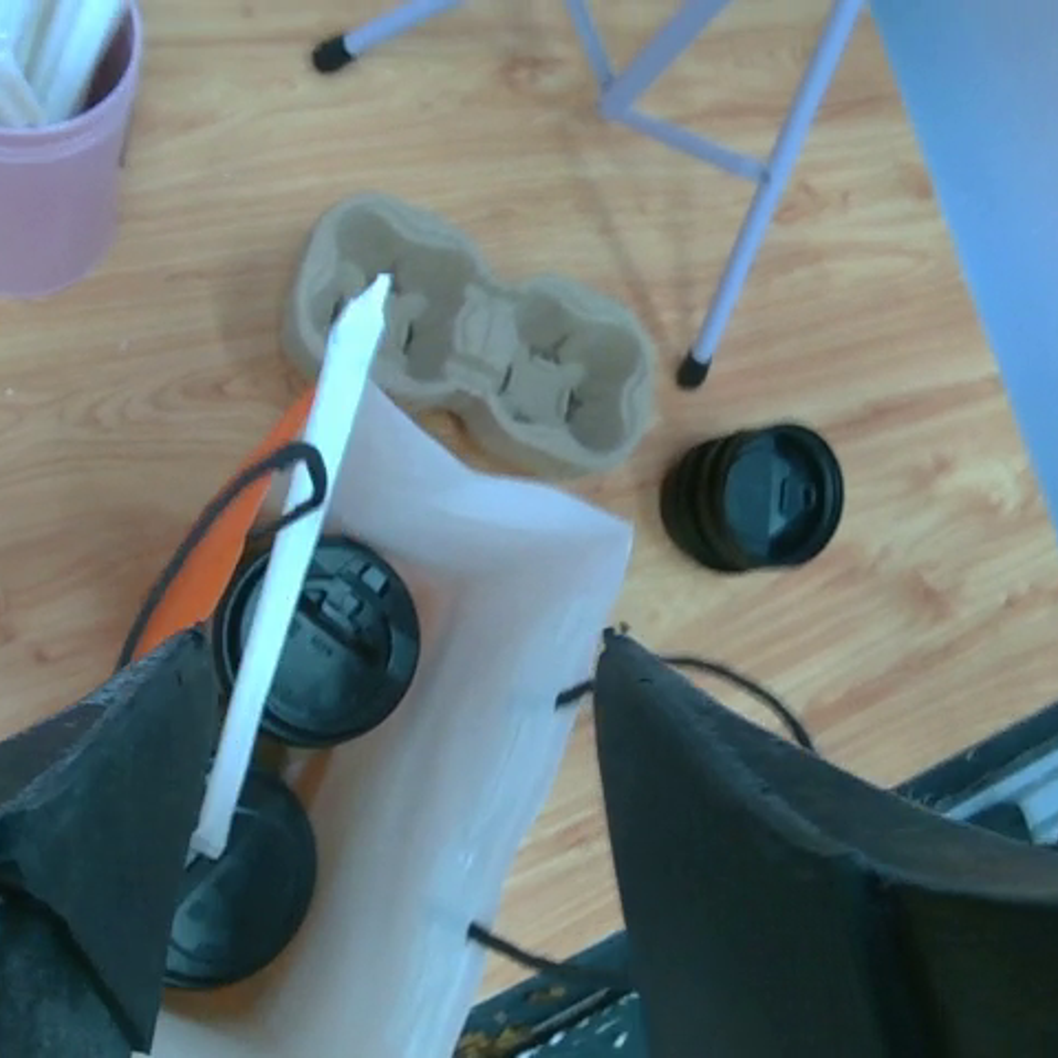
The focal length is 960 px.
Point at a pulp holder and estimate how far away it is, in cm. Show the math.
Location: (521, 353)
Endpoints: (303, 264), (650, 417)
Size in the image = sqrt((650 - 303)^2 + (417 - 264)^2) = 379 px
Real size ≈ 21.5 cm
Depth = focal length * real size / size in the image = 960 * 21.5 / 379 = 54.5 cm
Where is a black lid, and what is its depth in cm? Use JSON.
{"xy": [247, 891], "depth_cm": 38.0}
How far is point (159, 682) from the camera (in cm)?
11.8
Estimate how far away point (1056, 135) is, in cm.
74.5
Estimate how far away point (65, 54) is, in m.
0.386
